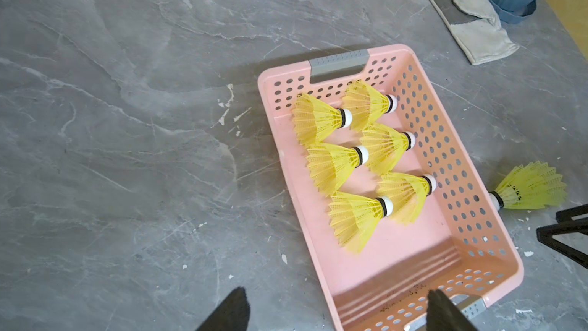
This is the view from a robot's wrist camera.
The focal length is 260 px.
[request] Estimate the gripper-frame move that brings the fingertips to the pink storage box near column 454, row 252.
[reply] Right: 6.5 in, then down: 7.0 in, then forward: 7.7 in
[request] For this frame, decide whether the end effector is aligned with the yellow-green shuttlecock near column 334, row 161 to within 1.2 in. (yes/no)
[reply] No
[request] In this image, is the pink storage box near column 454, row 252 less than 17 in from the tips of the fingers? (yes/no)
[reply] Yes
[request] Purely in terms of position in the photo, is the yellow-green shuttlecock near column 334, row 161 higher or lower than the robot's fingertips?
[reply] Higher
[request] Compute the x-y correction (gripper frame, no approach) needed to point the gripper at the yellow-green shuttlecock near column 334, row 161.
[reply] Right: 0.1 in, then down: 1.9 in
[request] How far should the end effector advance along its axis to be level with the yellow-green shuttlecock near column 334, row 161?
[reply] 7.8 in
